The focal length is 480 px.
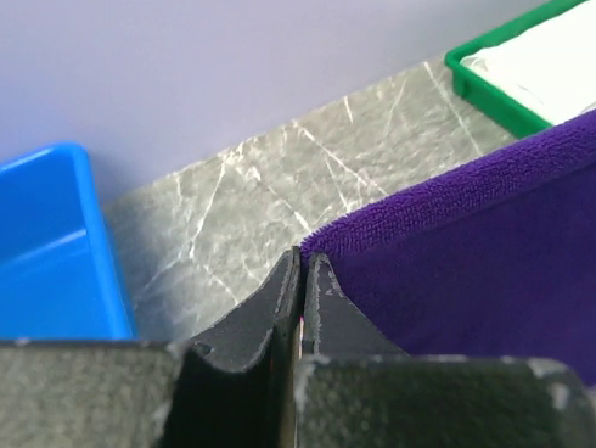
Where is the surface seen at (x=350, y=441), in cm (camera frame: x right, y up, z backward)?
(0.3, -1.4, -3.0)

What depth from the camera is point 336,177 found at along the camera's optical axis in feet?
2.103

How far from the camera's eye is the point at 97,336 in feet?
1.826

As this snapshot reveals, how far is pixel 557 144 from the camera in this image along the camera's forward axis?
0.473ft

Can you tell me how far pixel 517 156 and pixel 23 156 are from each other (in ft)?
1.910

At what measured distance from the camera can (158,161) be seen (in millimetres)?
682

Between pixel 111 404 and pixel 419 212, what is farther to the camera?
pixel 419 212

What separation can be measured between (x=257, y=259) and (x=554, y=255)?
1.466 feet

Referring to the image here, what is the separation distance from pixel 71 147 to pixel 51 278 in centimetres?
16.9

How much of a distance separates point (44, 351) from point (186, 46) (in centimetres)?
60.5

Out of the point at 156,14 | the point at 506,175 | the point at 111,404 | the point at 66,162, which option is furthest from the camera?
the point at 66,162

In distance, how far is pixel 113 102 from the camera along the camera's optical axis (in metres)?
0.596

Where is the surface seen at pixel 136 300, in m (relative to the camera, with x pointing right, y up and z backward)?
(-0.191, -0.090, -0.581)

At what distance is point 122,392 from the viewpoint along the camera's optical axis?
0.109ft

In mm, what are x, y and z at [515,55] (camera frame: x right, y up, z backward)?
(313, 242, -655)

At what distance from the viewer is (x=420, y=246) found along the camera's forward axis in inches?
5.88

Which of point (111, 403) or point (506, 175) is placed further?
point (506, 175)

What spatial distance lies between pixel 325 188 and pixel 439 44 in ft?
1.096

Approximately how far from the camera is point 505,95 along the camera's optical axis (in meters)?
0.595

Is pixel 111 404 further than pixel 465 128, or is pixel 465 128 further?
pixel 465 128

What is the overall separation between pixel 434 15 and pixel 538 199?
65.4 centimetres

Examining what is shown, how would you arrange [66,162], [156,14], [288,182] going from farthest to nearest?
[288,182]
[66,162]
[156,14]

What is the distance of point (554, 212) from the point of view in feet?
0.495
